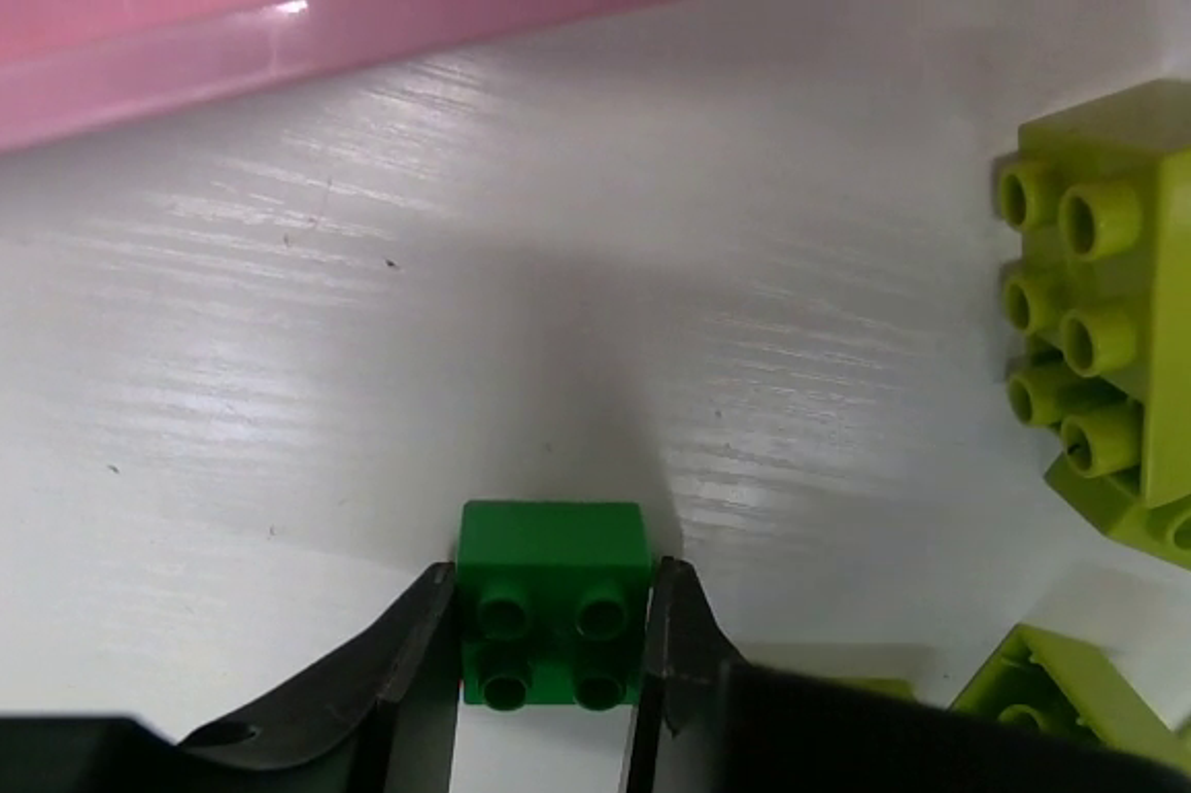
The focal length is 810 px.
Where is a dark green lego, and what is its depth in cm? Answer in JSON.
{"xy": [551, 573], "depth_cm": 13.1}
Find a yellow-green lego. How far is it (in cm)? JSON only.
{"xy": [1045, 680], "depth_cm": 15.4}
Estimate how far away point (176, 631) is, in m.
0.162
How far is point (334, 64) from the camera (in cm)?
10.8
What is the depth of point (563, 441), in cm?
14.0
